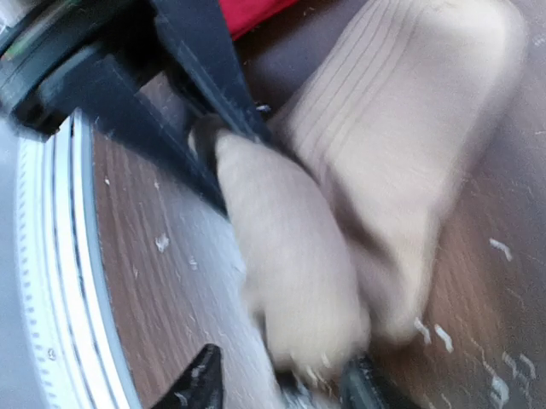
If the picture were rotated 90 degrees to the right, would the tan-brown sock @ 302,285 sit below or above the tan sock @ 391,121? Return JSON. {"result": "above"}
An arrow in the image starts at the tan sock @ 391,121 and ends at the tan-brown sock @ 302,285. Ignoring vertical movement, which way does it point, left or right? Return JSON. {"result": "left"}
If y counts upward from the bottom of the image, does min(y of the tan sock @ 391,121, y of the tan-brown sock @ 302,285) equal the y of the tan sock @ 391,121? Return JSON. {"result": "no"}
